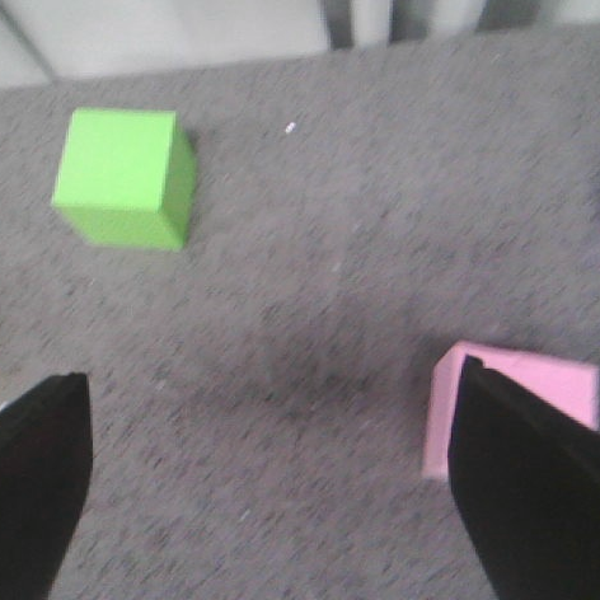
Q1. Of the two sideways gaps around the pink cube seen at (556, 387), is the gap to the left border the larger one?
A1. yes

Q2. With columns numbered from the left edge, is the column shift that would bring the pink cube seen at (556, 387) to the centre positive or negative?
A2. negative

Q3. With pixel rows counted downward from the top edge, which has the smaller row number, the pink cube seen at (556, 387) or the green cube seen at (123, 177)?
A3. the green cube

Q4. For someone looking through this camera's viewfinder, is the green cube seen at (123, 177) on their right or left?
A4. left

